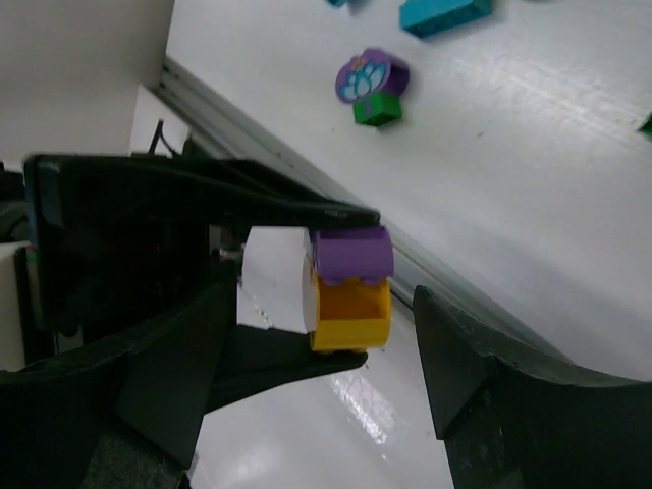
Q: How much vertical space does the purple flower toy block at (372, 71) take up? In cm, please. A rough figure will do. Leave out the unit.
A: 3
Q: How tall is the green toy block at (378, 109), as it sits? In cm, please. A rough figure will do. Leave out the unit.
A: 3
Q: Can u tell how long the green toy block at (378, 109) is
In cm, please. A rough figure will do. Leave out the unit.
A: 4
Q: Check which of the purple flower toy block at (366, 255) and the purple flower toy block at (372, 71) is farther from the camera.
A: purple flower toy block at (372, 71)
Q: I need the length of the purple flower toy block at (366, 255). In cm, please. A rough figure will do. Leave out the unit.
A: 3
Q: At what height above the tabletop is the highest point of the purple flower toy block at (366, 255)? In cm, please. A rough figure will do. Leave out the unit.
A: 21
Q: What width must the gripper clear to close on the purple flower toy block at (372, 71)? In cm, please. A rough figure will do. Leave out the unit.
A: 4
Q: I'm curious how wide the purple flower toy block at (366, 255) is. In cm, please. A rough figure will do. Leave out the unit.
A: 2
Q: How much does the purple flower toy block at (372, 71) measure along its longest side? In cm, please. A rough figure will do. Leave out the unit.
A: 7
